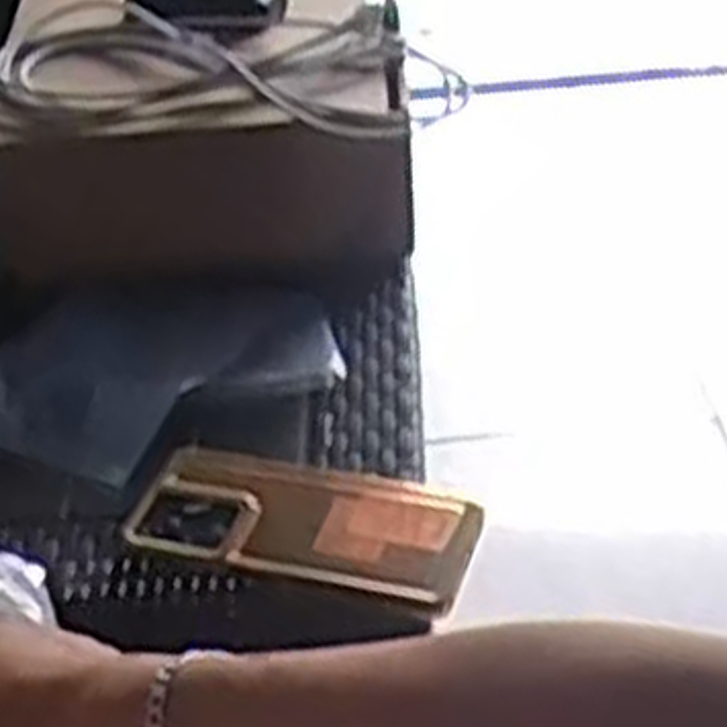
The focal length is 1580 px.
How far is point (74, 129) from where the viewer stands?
0.923 meters

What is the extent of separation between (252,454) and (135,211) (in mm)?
186

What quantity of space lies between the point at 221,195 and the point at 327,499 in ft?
0.750

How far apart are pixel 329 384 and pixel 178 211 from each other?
0.464 ft

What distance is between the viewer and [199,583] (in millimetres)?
767

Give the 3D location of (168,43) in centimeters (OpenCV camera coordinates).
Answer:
(-12.3, -20.1, 99.9)

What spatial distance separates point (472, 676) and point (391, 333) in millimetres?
485

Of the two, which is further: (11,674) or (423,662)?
(11,674)

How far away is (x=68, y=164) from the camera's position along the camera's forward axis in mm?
919

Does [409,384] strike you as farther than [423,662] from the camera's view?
Yes

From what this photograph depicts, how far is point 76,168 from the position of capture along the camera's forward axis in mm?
920

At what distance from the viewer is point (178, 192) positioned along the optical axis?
0.930m

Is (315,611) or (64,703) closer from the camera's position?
(64,703)

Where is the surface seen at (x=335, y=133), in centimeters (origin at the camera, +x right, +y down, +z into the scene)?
(-1.6, -13.3, 92.1)

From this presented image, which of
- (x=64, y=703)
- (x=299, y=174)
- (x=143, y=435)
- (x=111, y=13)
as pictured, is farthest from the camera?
(x=111, y=13)

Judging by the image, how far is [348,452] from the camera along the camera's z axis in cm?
87.6

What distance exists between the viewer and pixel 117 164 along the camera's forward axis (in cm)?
92.1

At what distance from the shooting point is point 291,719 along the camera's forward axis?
0.485m

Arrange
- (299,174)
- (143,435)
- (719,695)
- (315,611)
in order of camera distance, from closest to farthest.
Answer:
(719,695) < (315,611) < (143,435) < (299,174)

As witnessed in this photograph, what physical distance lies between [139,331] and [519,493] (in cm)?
83.3

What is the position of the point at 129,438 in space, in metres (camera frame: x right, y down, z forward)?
(-0.126, 0.040, 0.847)

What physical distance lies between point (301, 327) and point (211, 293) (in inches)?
2.25

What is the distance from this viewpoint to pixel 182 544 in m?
0.778
